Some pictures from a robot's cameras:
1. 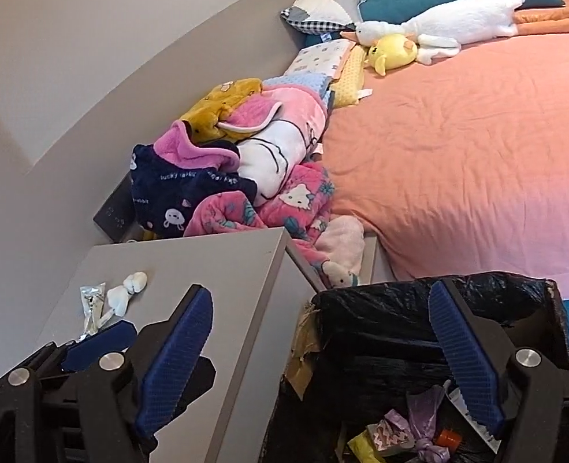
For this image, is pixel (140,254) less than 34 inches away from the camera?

Yes

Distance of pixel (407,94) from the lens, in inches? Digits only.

42.1

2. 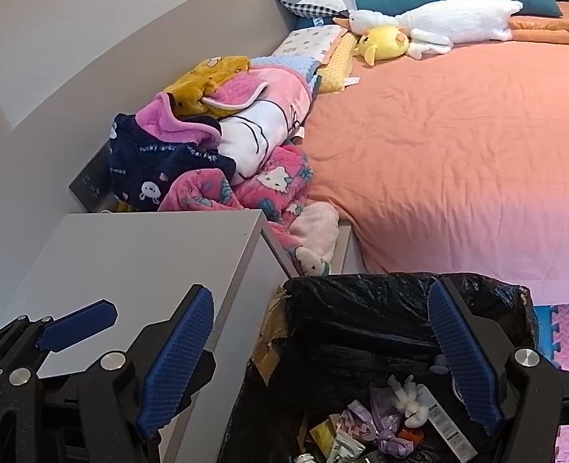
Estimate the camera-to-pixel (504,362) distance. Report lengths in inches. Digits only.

3.0

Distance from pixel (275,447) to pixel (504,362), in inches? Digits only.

16.7

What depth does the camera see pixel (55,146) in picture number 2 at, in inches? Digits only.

24.6

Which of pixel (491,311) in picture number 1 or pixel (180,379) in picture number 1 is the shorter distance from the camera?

pixel (180,379) in picture number 1

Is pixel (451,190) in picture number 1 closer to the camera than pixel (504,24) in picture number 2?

Yes

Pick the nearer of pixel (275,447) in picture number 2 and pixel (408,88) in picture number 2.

pixel (275,447) in picture number 2

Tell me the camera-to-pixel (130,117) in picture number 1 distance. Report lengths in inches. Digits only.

31.7

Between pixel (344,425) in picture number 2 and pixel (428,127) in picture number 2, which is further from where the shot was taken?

pixel (428,127) in picture number 2

